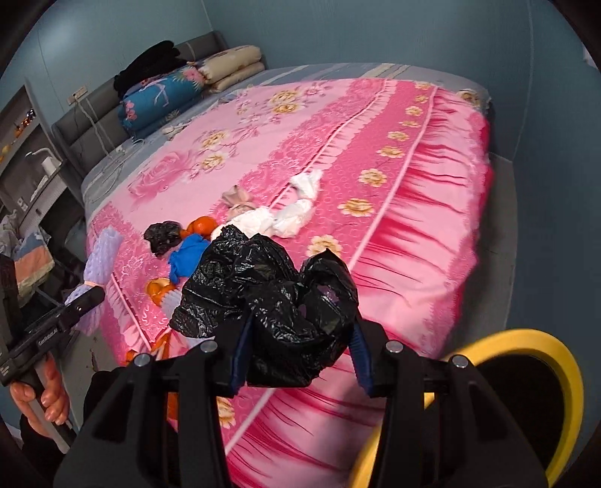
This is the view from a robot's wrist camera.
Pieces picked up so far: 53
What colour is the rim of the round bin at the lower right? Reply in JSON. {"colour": "yellow"}
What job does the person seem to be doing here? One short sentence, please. They seem to be clearing crumpled plastic bags off the bed, probably to put them in the bin.
what is distance of the spot at (153,332) to the camera
Answer in inches. ~11.4 inches.
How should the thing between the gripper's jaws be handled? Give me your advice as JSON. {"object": "crumpled black plastic bag", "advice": "Keep a gentle but steady hold, since the thin plastic can tear or slip, and open the jaws fully to let it drop free."}
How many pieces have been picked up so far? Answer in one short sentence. So far, 53 pieces have been picked up.
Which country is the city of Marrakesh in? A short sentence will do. Marrakesh is in Morocco.
The crumpled black plastic bag at (270,284) is how far from the camera, in inches? ~4.2 inches.
The spot at (372,294) or the spot at (159,154): which one is nearer the camera? The spot at (372,294).
